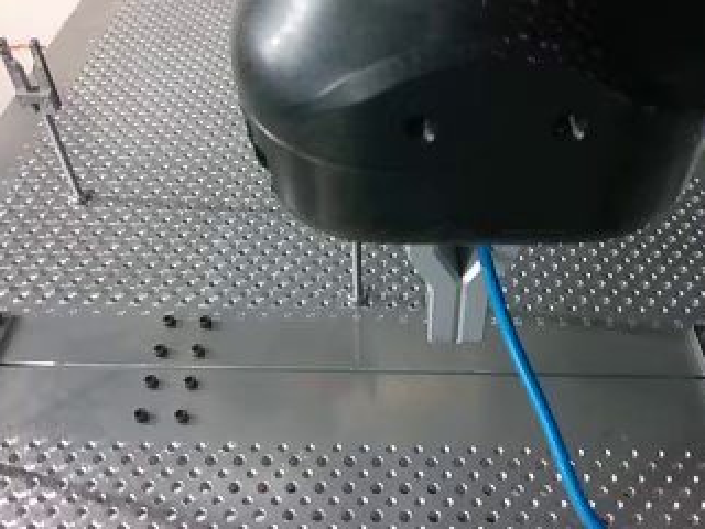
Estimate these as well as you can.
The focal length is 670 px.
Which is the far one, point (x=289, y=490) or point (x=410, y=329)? point (x=410, y=329)
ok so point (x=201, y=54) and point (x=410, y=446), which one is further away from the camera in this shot point (x=201, y=54)
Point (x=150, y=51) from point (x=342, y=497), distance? 65.0 cm
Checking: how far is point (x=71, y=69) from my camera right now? 85.7 cm
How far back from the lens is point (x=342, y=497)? 46.7 cm
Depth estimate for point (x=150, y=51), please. 88.4 cm
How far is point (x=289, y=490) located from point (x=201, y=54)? 60.7 cm
